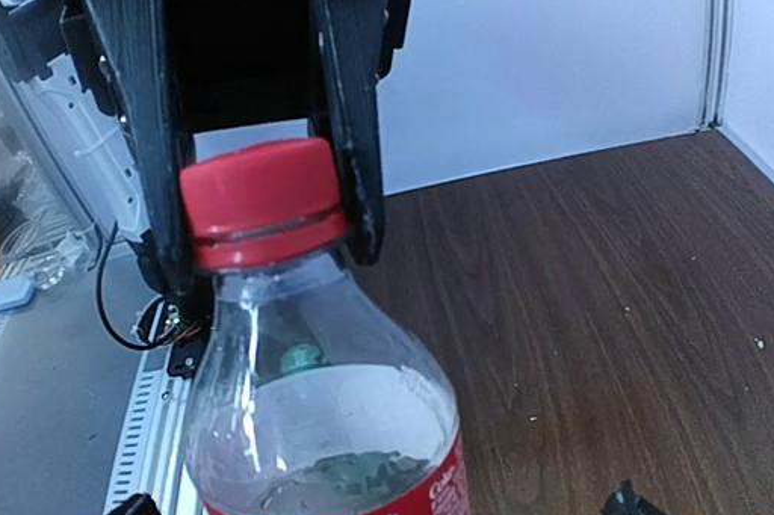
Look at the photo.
[request] Let me know the depth of the bottle at (322, 441). A rough figure will do. Say it as you would aloud.
[reply] nine centimetres
[request] The red cap at (265, 207) width? A rough figure will do. Say it as you would aloud.
[reply] three centimetres
